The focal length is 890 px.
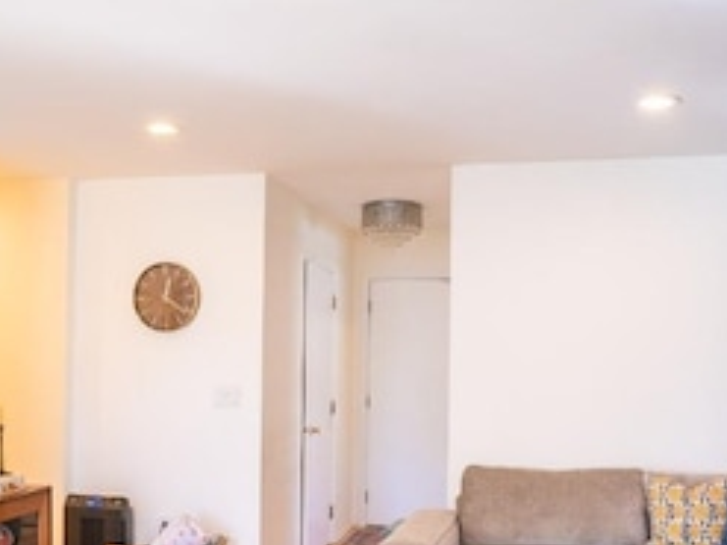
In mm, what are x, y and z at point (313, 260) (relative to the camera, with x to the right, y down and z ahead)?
(-329, -60, 5852)

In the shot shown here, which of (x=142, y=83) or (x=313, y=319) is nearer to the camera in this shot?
(x=142, y=83)

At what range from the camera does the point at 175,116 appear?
374cm

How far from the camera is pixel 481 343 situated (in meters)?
4.51

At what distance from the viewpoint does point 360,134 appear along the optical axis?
13.1ft

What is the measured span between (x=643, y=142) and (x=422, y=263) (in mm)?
2911

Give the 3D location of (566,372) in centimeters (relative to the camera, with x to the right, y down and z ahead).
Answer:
(101, 51, 440)

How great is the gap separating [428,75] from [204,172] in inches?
78.9

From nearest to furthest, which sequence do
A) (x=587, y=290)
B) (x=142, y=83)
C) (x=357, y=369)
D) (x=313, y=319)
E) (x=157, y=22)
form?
(x=157, y=22) → (x=142, y=83) → (x=587, y=290) → (x=313, y=319) → (x=357, y=369)

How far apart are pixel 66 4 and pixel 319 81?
37.5 inches

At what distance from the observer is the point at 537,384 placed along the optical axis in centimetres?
443

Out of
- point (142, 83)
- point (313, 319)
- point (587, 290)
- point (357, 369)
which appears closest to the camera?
point (142, 83)

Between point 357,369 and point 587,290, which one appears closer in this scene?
point 587,290

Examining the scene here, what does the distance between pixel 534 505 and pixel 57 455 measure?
103 inches

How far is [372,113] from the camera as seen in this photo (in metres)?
3.67

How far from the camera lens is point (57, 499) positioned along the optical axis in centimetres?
486

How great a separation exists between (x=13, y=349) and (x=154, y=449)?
3.19 ft

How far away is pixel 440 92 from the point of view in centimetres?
337

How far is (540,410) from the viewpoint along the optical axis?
441 centimetres

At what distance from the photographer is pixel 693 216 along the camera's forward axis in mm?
4364

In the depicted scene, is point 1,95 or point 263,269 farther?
point 263,269

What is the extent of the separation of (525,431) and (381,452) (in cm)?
261

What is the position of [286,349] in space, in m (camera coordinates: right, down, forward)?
(-0.46, 0.47, 5.32)
